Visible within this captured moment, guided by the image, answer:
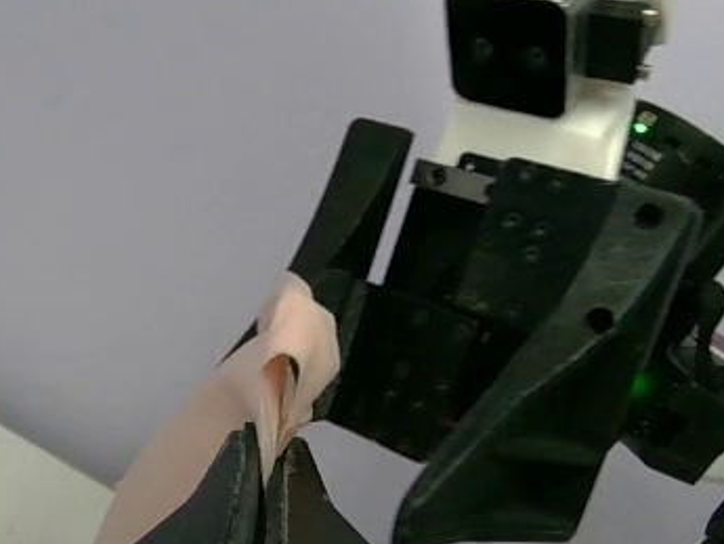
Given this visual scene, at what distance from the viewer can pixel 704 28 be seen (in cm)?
68.2

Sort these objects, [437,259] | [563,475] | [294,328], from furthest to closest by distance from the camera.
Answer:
[437,259] → [563,475] → [294,328]

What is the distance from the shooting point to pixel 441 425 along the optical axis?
26.0cm

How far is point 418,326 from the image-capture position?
10.44 inches

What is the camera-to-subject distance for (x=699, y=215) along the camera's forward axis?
0.228 m

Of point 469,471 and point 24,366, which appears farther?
point 24,366

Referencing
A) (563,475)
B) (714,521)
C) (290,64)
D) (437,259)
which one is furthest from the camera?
(290,64)

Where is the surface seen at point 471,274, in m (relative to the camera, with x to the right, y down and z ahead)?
(0.034, 0.001, 0.261)

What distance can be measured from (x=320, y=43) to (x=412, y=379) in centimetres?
52.3

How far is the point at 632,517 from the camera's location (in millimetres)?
767

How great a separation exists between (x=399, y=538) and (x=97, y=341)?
69.3 centimetres

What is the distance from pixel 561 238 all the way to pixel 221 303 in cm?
57.6

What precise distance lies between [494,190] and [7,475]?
642mm

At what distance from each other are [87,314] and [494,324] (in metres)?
0.641

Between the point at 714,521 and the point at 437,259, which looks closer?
the point at 437,259

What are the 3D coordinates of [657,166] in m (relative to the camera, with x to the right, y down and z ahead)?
(0.107, -0.037, 0.310)

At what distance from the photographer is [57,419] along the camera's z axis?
838 mm

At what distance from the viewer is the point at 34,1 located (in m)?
0.763

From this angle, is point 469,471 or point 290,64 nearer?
point 469,471

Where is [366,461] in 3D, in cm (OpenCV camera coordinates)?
(0.4, 18.5, 79.2)

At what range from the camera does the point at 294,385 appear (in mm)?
149

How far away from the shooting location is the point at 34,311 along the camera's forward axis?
0.820 metres

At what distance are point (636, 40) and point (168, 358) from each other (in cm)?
63.4
